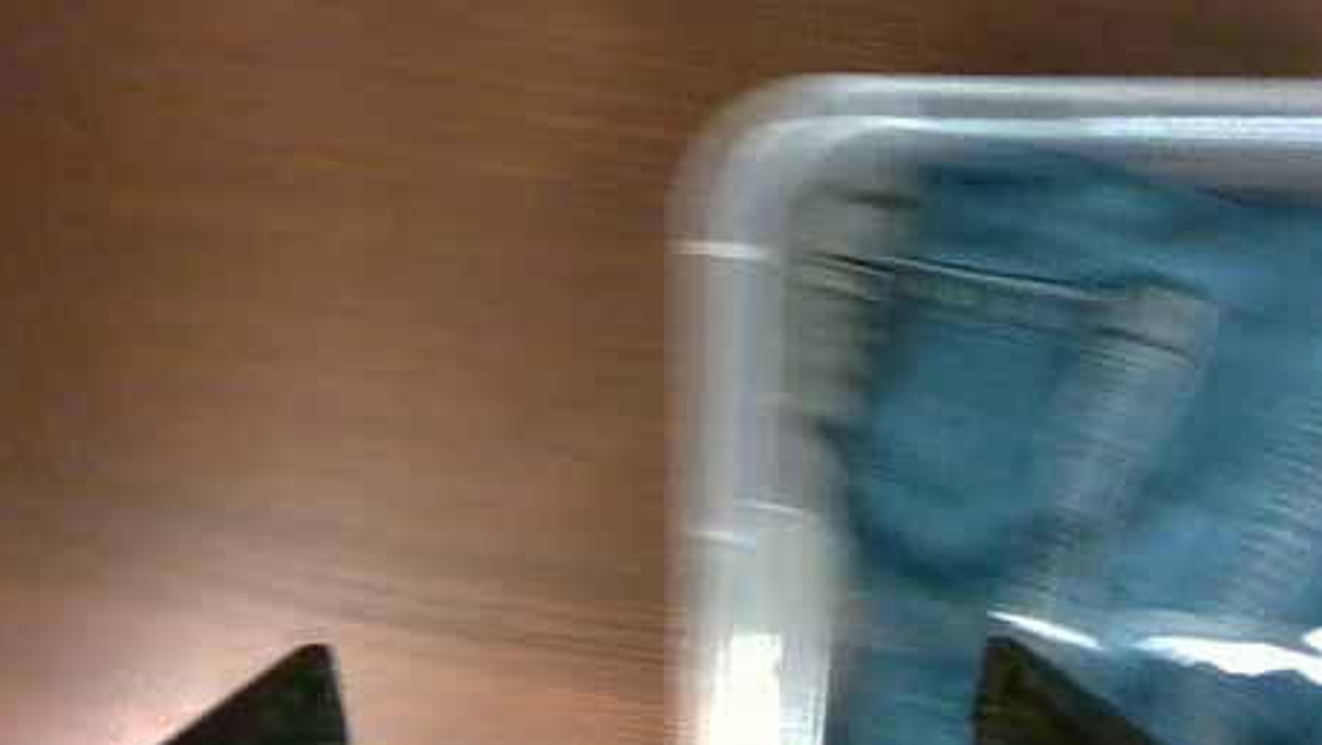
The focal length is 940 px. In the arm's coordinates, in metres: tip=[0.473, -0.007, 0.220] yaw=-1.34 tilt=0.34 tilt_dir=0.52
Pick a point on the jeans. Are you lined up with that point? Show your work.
Jeans: at (1213, 440)
Spot straight below the gripper: (732, 375)
Gap right in the picture ≈ 0.159 m
Gap up in the picture ≈ -0.017 m
Picture right, in the arm's axes = (cos(yaw), sin(yaw)) = (cos(-1.34), sin(-1.34)) = (0.229, -0.973)
Picture up, in the arm's axes = (-sin(yaw), cos(yaw)) = (0.973, 0.229)
Move = gap right × picture right + gap up × picture up = 0.159 × (0.229, -0.973) + (-0.017) × (0.973, 0.229) = (0.020, -0.159) m
Target = tip + move = (0.473, -0.007) + (0.020, -0.159) = (0.493, -0.166) m
Length of the move = √(0.020² + (-0.159)²) = 0.160 m
Lined up (within 0.02 m)? 0.160 ≥ 0.02, so no
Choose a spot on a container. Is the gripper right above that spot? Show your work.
Container: at (1320, 137)
Spot straight below the gripper: (732, 375)
Gap right in the picture ≈ 0.182 m
Gap up in the picture ≈ 0.080 m
Picture right, in the arm's axes = (cos(yaw), sin(yaw)) = (cos(-1.34), sin(-1.34)) = (0.229, -0.973)
Picture up, in the arm's axes = (-sin(yaw), cos(yaw)) = (0.973, 0.229)
Move = gap right × picture right + gap up × picture up = 0.182 × (0.229, -0.973) + 0.080 × (0.973, 0.229) = (0.120, -0.159) m
Target = tip + move = (0.473, -0.007) + (0.120, -0.159) = (0.593, -0.166) m
Length of the move = √(0.120² + (-0.159)²) = 0.199 m
Lined up (within 0.02 m)? 0.199 ≥ 0.02, so no
